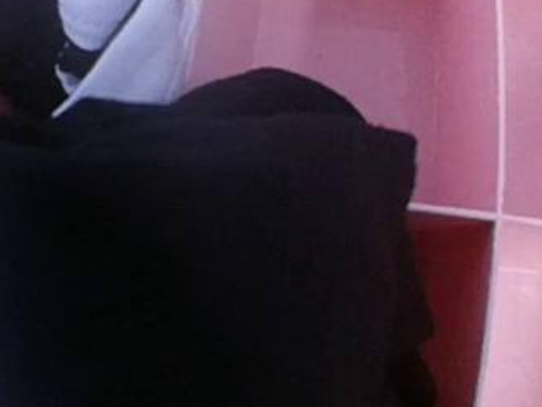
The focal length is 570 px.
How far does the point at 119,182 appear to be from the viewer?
0.064 metres

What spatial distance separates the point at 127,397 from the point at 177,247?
2.0cm

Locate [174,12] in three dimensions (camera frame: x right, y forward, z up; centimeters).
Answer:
(-1.7, 9.6, 3.4)

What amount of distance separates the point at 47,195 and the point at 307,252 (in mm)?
32

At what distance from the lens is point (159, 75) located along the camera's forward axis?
94mm

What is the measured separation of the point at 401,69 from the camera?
168 mm

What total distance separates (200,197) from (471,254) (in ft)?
0.206

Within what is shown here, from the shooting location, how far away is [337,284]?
69 mm

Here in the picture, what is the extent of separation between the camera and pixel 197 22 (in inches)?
3.97

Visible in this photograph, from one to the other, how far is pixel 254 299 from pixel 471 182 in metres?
0.069

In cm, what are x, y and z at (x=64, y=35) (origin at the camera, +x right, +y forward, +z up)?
(-4.0, 10.1, 3.3)

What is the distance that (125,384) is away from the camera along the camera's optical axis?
65mm

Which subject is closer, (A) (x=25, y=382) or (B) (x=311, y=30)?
(A) (x=25, y=382)

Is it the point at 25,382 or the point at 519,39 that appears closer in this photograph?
the point at 25,382

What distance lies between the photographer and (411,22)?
17.1 cm

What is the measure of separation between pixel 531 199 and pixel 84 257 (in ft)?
0.452

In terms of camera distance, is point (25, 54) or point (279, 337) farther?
point (25, 54)

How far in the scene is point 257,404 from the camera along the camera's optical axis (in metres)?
0.065

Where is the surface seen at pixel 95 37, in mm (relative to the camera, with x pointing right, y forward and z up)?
(-31, 96, 30)

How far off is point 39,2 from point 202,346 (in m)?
0.081

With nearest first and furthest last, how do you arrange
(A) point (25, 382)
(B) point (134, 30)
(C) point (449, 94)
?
1. (A) point (25, 382)
2. (B) point (134, 30)
3. (C) point (449, 94)

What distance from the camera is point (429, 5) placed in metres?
0.171

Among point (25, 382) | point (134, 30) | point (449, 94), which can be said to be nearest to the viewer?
point (25, 382)
